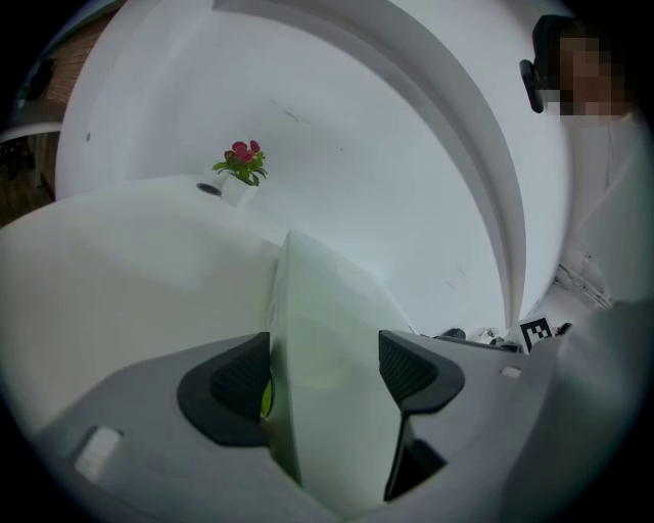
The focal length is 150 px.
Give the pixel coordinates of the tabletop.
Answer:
(123, 255)

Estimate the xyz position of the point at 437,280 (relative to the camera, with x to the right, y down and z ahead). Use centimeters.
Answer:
(60.7, 11.6, 73.2)

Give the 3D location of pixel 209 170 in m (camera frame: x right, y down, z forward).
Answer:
(-0.366, -0.281, 0.375)

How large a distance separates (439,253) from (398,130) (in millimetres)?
572

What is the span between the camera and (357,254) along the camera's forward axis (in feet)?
1.930

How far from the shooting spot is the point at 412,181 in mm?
484

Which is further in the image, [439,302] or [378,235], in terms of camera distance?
[439,302]

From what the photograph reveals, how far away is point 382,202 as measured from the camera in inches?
20.00

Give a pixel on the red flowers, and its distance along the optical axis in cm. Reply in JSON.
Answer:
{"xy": [240, 162], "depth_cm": 29.8}

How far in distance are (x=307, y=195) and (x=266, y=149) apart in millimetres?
189

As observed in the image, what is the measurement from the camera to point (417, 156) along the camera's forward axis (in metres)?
0.445

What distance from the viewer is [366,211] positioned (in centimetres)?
51.5

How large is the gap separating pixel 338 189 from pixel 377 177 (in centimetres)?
14.0

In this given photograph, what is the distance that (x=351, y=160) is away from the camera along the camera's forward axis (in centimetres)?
43.2

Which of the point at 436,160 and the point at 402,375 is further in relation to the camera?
the point at 436,160

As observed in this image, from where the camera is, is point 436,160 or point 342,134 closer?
point 342,134

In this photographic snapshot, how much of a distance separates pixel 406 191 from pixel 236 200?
54.8cm

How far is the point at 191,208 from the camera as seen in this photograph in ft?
0.797

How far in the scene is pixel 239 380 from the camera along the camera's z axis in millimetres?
51
